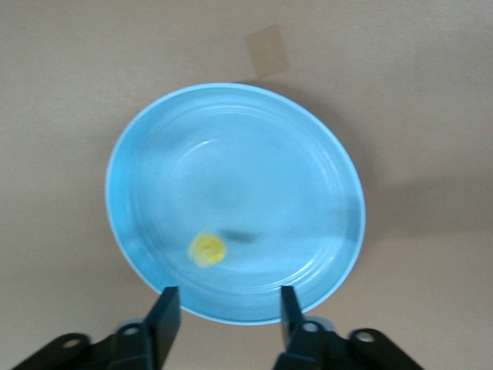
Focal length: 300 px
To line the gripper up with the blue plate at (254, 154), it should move 14 mm to the right and 82 mm up.
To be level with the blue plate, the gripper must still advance 65 mm.
